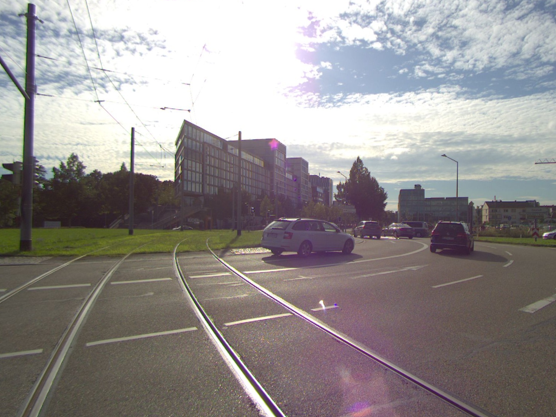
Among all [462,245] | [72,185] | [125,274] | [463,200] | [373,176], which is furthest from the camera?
[373,176]

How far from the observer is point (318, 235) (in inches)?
574

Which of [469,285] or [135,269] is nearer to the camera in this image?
[469,285]

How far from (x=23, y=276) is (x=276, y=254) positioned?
7524 millimetres

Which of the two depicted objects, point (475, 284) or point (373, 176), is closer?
point (475, 284)

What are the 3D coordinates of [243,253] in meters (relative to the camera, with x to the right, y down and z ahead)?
(-1.25, 1.62, 13.84)

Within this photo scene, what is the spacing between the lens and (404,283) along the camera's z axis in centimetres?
798

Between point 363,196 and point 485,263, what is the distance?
197 ft

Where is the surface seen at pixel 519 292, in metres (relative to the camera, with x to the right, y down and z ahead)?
(4.90, 1.63, 7.15)

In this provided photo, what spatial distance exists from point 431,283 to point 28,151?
14093 millimetres

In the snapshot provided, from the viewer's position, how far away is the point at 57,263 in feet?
35.5

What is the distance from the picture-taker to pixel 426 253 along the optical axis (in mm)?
14683

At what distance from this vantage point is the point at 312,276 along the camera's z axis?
888cm

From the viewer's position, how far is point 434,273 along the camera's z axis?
31.1 ft

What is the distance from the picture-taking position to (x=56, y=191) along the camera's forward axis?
65.1m

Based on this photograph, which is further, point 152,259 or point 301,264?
point 152,259

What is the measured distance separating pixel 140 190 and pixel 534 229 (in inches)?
2554

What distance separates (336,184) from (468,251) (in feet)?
198

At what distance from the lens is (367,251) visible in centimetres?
1535

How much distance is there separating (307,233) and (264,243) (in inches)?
71.1

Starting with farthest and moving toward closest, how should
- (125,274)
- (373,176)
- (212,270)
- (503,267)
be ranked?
(373,176) → (503,267) → (212,270) → (125,274)

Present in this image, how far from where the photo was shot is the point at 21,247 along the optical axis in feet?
45.0

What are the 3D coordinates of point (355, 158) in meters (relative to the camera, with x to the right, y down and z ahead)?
(16.18, -9.98, 75.81)
